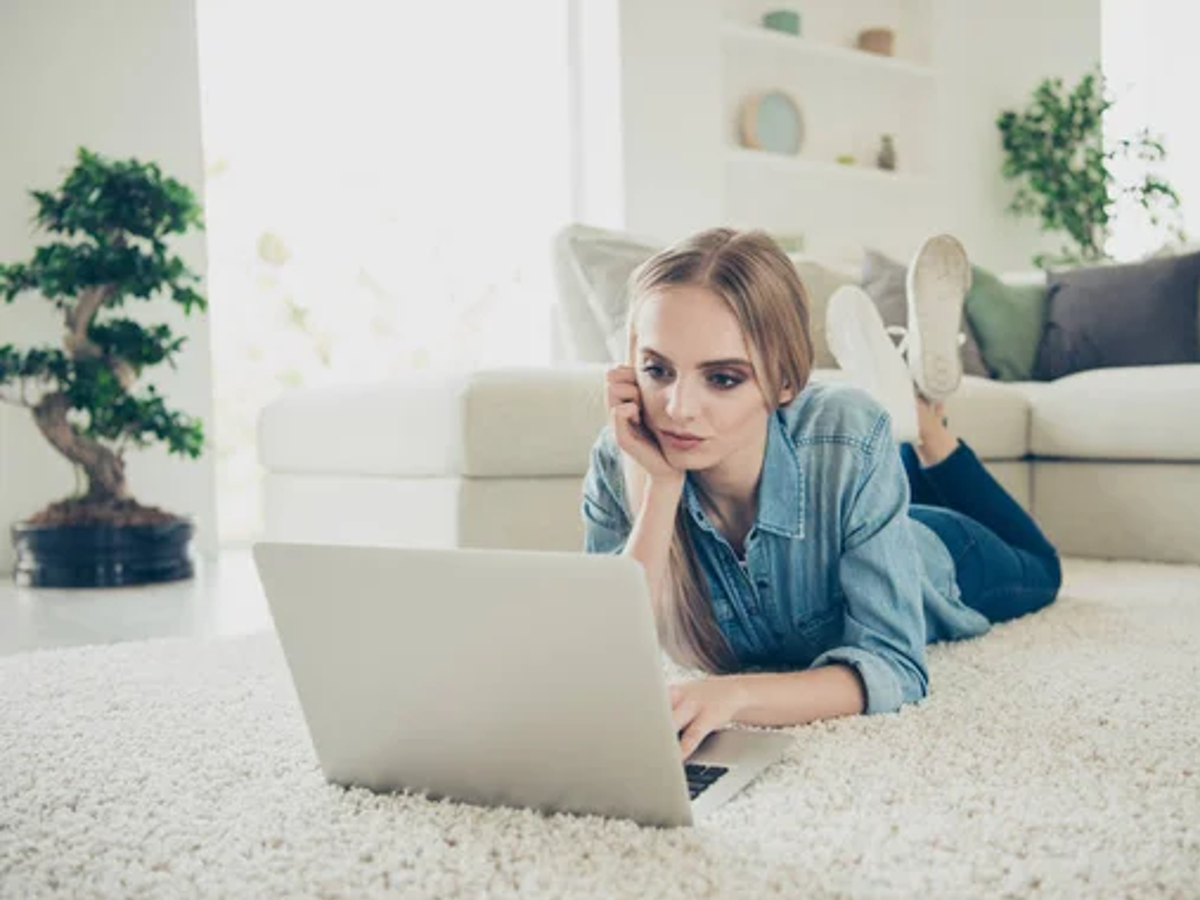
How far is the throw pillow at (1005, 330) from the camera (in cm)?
368.2
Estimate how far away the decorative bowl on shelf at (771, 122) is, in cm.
526.6
